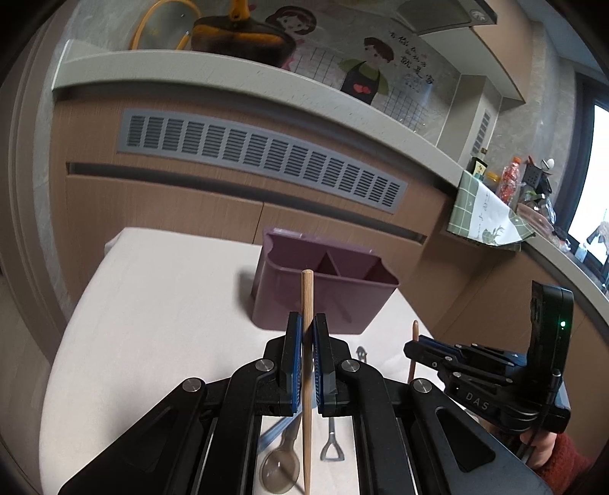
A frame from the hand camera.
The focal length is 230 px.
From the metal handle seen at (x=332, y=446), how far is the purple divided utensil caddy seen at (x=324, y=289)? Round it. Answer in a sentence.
Going straight from the metal handle seen at (x=332, y=446) to the purple divided utensil caddy seen at (x=324, y=289) covers 7 in.
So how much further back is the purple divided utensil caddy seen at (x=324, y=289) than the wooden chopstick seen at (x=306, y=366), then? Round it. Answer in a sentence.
From the viewpoint, the purple divided utensil caddy seen at (x=324, y=289) is farther than the wooden chopstick seen at (x=306, y=366) by approximately 6 in.
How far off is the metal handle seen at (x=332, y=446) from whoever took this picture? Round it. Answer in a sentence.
In camera coordinates, the metal handle seen at (x=332, y=446) has a depth of 7 in.
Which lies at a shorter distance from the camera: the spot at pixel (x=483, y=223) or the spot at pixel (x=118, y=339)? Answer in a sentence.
Of the spot at pixel (x=483, y=223) and the spot at pixel (x=118, y=339), the camera is closer to the spot at pixel (x=118, y=339).
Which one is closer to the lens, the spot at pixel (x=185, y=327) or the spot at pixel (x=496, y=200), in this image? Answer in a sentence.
Of the spot at pixel (x=185, y=327) and the spot at pixel (x=496, y=200), the shallower in depth is the spot at pixel (x=185, y=327).
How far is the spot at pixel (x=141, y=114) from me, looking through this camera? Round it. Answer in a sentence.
From the look of it, the spot at pixel (x=141, y=114) is 10 in from the camera.
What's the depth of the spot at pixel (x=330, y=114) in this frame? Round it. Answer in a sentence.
The z-distance from the camera to the spot at pixel (x=330, y=114) is 13 in.
